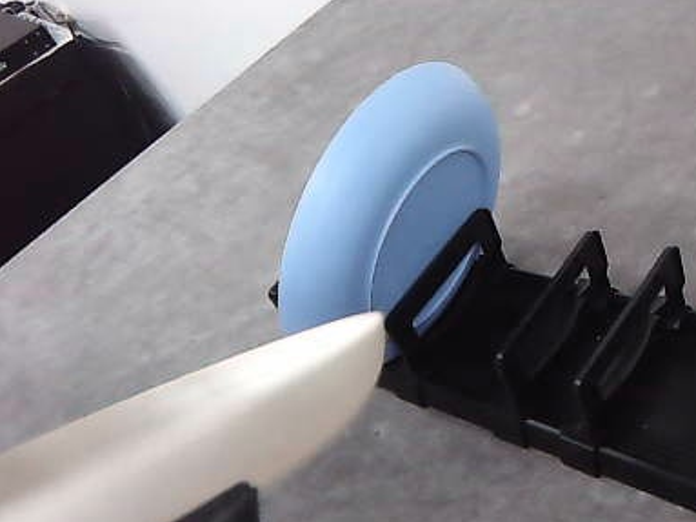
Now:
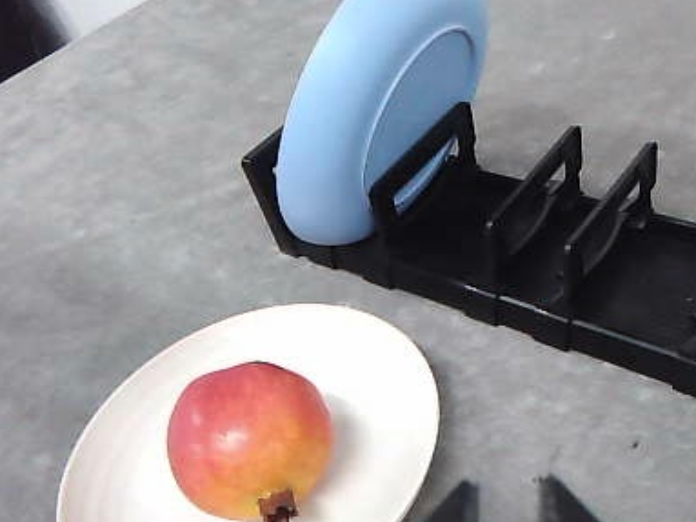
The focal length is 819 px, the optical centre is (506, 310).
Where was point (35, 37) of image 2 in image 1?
[145, 117]
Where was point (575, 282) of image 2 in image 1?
[595, 409]
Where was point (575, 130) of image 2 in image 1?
[592, 234]
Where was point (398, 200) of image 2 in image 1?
[419, 322]
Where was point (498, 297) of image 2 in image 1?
[525, 420]
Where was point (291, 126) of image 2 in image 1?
[287, 282]
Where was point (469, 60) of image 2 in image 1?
[481, 173]
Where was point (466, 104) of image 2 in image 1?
[485, 211]
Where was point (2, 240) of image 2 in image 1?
[80, 369]
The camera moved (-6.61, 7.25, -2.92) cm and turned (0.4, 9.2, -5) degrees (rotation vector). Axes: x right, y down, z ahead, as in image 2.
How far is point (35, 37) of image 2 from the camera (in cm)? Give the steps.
Match in image 1: (145, 117)
Lens distortion: small
Without the rotation = (145, 117) rotated by (-0.4, -9.2, 5) degrees = (-4, 67)
Shift in x = -4 - 35 = -39 px
Pixels from centre = -4 - 506 = -510 px
Depth = (focal length * move right - pixels from centre * move ahead) / shift = (819 * (-6.61) - (-510) * (-2.92)) / (-39) = (-5413.59 - 1489.2) / (-39) = -6902.79 / (-39) = 177.0 cm
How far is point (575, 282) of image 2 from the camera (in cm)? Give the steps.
Match in image 1: (595, 409)
Lens distortion: small
Without the rotation = (595, 409) rotated by (-0.4, -9.2, 5) degrees = (454, 416)
Shift in y = 416 - 282 = 134 px
Pixels from centre = 416 - 310 = 106 px
Depth = (focal length * move down - pixels from centre * move ahead) / shift = (819 * 7.25 - 106 * (-2.92)) / 134 = (5937.75 - (-309.52)) / 134 = 6247.27 / 134 = 46.6 cm
